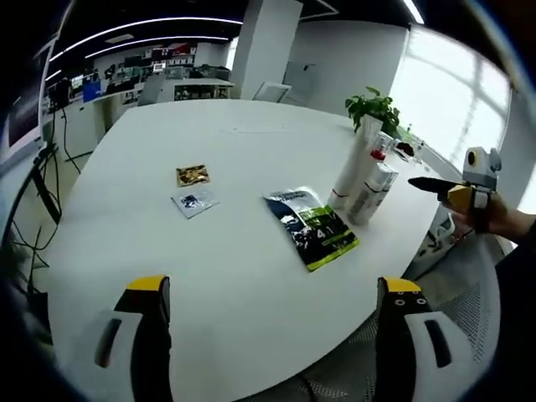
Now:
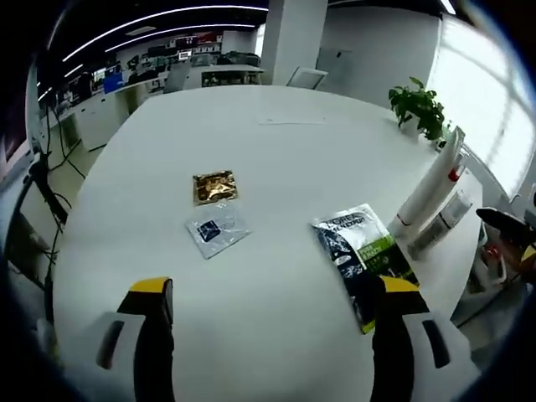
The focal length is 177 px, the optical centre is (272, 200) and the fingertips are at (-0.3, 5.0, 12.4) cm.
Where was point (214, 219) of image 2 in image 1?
[193, 194]
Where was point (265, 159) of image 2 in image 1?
[230, 157]
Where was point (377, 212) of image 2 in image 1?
[317, 191]
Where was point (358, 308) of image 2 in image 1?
[301, 251]
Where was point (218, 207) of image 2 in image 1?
[195, 187]
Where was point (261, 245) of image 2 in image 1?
[227, 210]
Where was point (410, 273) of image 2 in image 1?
[349, 233]
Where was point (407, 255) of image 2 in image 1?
[347, 221]
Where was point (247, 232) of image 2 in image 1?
[217, 202]
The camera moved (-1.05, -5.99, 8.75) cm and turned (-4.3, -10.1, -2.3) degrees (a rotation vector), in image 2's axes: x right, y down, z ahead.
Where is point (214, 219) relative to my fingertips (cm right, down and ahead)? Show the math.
Match in image 1: (193, 194)
Lens distortion: small
Without the rotation = (193, 194) rotated by (4.3, 10.1, 2.3) degrees = (228, 179)
Disparity in y = 179 - 219 = -40 px
Pixels from centre = 179 - 200 = -21 px
Depth = (focal length × move down - pixels from centre × move ahead) / disparity = (177 × (-5.99) - (-21) × 8.75) / (-40) = (-1060.23 - (-183.75)) / (-40) = -876.48 / (-40) = 21.9 cm
Right of the camera ≈ -7.4 cm
Down from the camera ≈ 2.5 cm
Offset = (right, down, depth) - fingertips = (-7.4, 2.5, 21.9) - (-0.3, 5.0, 12.4) = (-7.1, -2.5, 9.5) cm
If I closed now, would that point be between the fingertips? no
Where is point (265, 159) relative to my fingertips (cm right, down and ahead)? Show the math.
Match in image 1: (230, 157)
Lens distortion: too large to triangulate
Depth ≈ 31.9 cm
Right of the camera = (x - centre x) × depth / focal length = (265 - 272) × 31.9 / 177 = -1.3 cm
Down from the camera = (y - centre y) × depth / focal length = (159 - 200) × 31.9 / 177 = -7.4 cm
Offset = (right, down, depth) - fingertips = (-1.3, -7.4, 31.9) - (-0.3, 5.0, 12.4) = (-1.0, -12.4, 19.5) cm
If I closed now, would that point be between the fingertips? no
